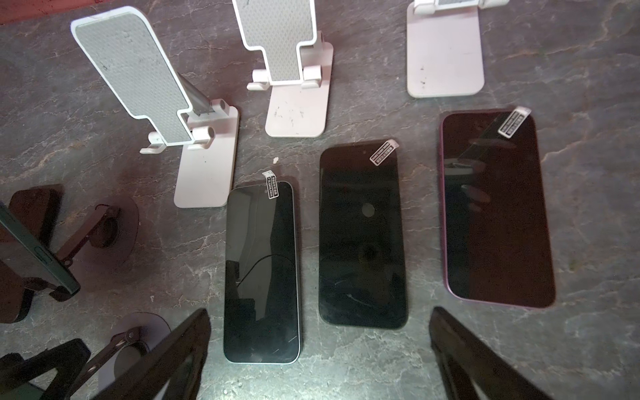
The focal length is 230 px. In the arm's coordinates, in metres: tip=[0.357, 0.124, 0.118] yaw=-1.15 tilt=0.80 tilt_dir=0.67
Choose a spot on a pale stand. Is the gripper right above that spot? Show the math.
Pale stand: pixel (445, 70)
Where the gripper would land: (342, 296)
Offset right in the picture ≈ 0.107 m
Offset up in the picture ≈ 0.190 m
Picture right, in the arm's axes = (cos(yaw), sin(yaw)) = (cos(-1.15), sin(-1.15)) = (0.408, -0.913)
Picture up, in the arm's axes = (-sin(yaw), cos(yaw)) = (0.913, 0.408)
Move = offset right × picture right + offset up × picture up = 0.107 × (0.408, -0.913) + 0.190 × (0.913, 0.408) = (0.217, -0.020) m
New position = tip + move = (0.357, 0.124) + (0.217, -0.020) = (0.574, 0.104) m
Length of the move = √(0.217² + (-0.020)²) = 0.218 m
Lined up (within 0.02 m)? 0.218 ≥ 0.02, so no
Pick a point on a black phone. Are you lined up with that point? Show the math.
Black phone: pixel (261, 335)
Where the gripper would land: (342, 296)
Offset right in the picture ≈ -0.072 m
Offset up in the picture ≈ -0.030 m
Picture right, in the arm's axes = (cos(yaw), sin(yaw)) = (cos(-1.15), sin(-1.15)) = (0.408, -0.913)
Picture up, in the arm's axes = (-sin(yaw), cos(yaw)) = (0.913, 0.408)
Move = offset right × picture right + offset up × picture up = -0.072 × (0.408, -0.913) + (-0.030) × (0.913, 0.408) = (-0.057, 0.053) m
New position = tip + move = (0.357, 0.124) + (-0.057, 0.053) = (0.300, 0.177) m
Length of the move = √((-0.057)² + 0.053²) = 0.078 m
Lined up (within 0.02 m)? 0.078 ≥ 0.02, so no
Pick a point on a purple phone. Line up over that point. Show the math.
Purple phone: pixel (496, 249)
Where the gripper would land: (342, 296)
Offset right in the picture ≈ 0.119 m
Offset up in the picture ≈ 0.032 m
Picture right, in the arm's axes = (cos(yaw), sin(yaw)) = (cos(-1.15), sin(-1.15)) = (0.408, -0.913)
Picture up, in the arm's axes = (-sin(yaw), cos(yaw)) = (0.913, 0.408)
Move = offset right × picture right + offset up × picture up = 0.119 × (0.408, -0.913) + 0.032 × (0.913, 0.408) = (0.078, -0.096) m
New position = tip + move = (0.357, 0.124) + (0.078, -0.096) = (0.435, 0.028) m
Length of the move = √(0.078² + (-0.096)²) = 0.124 m
Lined up already (within 0.02 m)? 0.124 ≥ 0.02, so no
